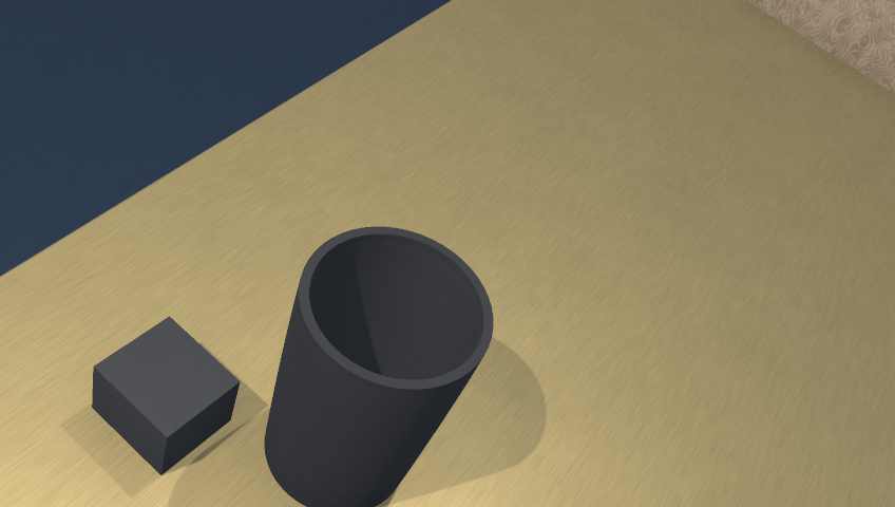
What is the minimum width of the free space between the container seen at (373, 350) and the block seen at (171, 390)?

0.017 m

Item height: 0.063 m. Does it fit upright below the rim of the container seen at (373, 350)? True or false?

True

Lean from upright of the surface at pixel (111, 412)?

0°

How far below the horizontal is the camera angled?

46°

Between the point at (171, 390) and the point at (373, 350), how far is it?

0.106 m

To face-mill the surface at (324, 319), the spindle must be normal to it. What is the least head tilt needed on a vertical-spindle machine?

88°

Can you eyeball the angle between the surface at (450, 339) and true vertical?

2°

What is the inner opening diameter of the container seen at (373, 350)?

0.079 m

